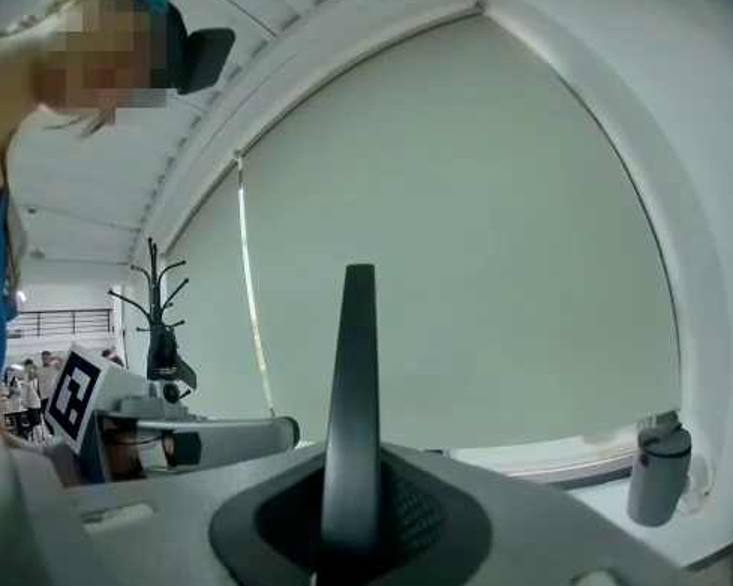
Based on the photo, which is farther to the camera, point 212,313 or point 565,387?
point 212,313

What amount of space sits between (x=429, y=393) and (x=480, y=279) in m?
0.43

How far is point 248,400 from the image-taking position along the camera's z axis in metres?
1.21

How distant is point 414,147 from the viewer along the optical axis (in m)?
0.85

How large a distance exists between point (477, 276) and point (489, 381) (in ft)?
1.13

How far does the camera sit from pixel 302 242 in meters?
1.07

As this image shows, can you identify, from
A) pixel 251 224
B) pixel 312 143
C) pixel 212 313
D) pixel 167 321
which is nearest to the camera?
pixel 312 143

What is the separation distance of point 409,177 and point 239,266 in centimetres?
110.7

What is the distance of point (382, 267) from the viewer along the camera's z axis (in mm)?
863

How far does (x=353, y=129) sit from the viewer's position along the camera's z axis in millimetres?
995

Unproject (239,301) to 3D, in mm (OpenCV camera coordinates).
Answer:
(-788, 41, 1289)

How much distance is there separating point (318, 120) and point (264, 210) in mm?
592

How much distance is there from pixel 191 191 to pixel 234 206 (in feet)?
2.26

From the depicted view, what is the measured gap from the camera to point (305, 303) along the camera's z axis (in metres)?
1.03

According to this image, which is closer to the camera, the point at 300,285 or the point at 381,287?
the point at 381,287

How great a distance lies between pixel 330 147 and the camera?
1.05 meters

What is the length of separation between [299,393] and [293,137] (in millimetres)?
1440

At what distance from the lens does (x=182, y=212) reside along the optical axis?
5.724 ft

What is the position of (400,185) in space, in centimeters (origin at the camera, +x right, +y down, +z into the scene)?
(13.5, -42.5, 85.9)

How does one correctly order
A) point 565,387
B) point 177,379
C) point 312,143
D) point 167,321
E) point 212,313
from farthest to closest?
point 167,321 → point 212,313 → point 312,143 → point 177,379 → point 565,387

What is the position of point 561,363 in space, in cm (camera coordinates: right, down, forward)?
(60.2, 19.7, 55.2)

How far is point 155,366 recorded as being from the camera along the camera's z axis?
2.186 ft

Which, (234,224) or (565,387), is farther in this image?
(234,224)
